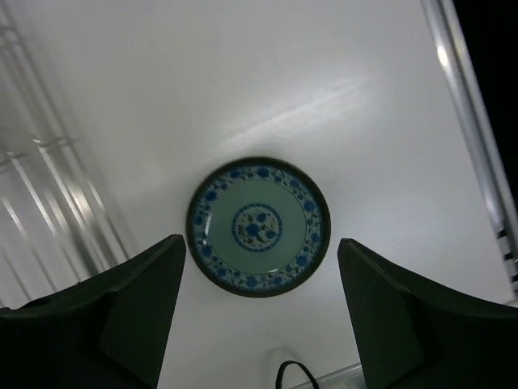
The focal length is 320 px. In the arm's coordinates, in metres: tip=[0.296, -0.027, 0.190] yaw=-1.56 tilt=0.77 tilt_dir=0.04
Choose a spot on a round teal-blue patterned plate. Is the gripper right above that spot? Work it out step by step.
Round teal-blue patterned plate: pixel (260, 220)
Going straight down, the gripper lands at: (266, 203)
Error right in the picture ≈ -0.006 m
Error up in the picture ≈ -0.019 m
Picture right, in the arm's axes = (cos(yaw), sin(yaw)) = (cos(-1.56), sin(-1.56)) = (0.011, -1.000)
Picture up, in the arm's axes = (-sin(yaw), cos(yaw)) = (1.000, 0.011)
Move = error right · picture right + error up · picture up = -0.006 · (0.011, -1.000) + (-0.019) · (1.000, 0.011) = (-0.019, 0.006) m
New position = tip + move = (0.296, -0.027) + (-0.019, 0.006) = (0.277, -0.021) m
Distance to move = √((-0.019)² + 0.006²) = 0.01992 m
Lined up (within 0.02 m)? 0.01992 < 0.02, so yes
